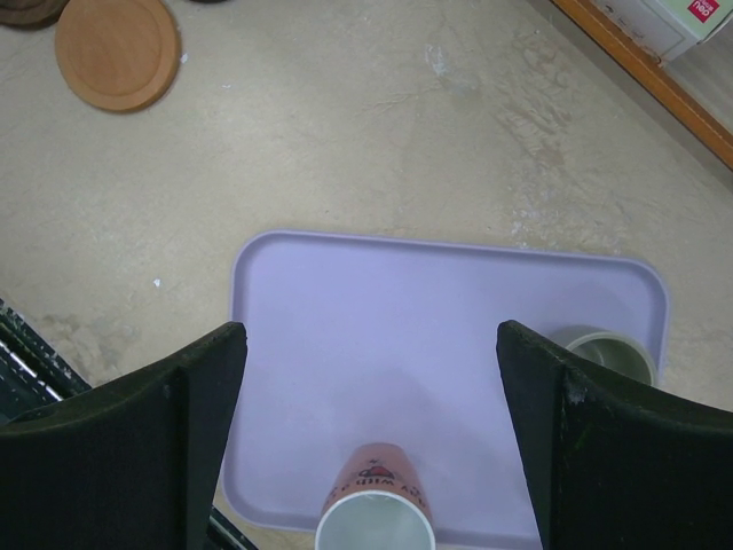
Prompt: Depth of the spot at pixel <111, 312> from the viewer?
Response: 34.0 cm or so.

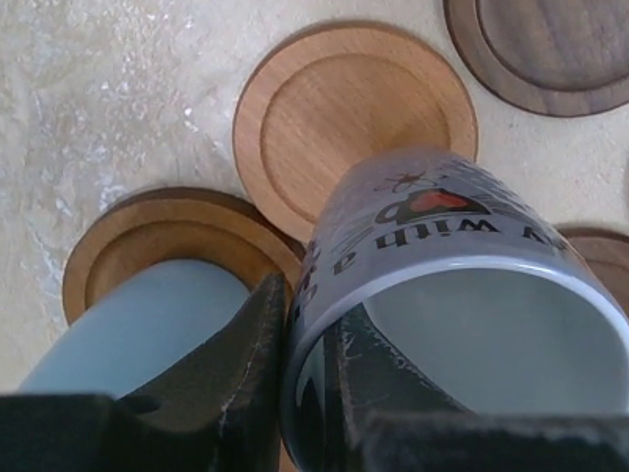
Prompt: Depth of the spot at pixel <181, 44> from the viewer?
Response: 21.7 cm or so.

